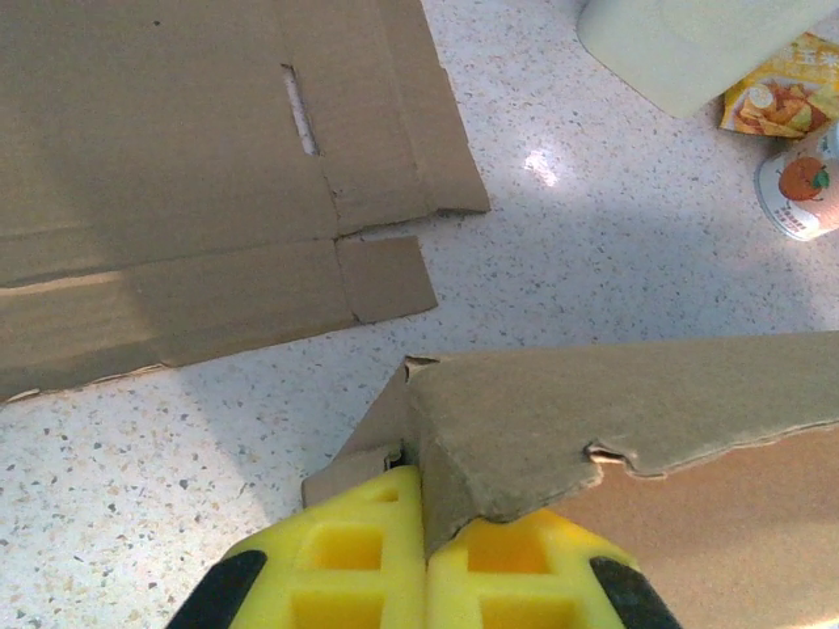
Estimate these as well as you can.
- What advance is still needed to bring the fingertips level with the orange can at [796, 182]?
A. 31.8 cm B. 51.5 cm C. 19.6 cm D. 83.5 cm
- A
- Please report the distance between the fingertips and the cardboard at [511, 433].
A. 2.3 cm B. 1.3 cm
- A
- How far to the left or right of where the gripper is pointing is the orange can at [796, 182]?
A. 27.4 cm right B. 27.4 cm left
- A
